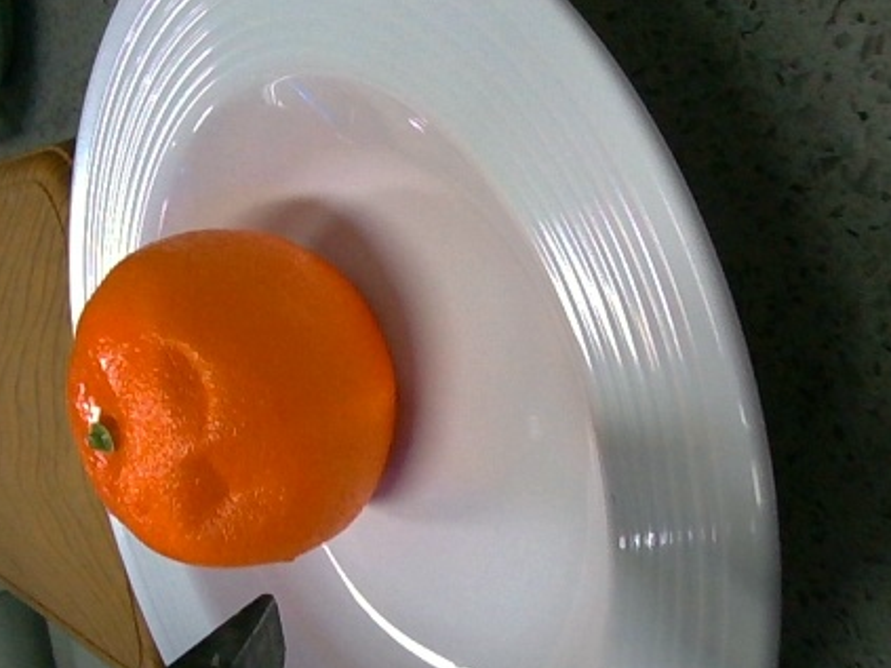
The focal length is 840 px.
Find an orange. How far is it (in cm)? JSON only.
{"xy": [232, 374], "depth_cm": 15.3}
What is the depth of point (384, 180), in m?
0.169
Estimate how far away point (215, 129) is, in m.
0.179
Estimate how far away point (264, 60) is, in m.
0.157
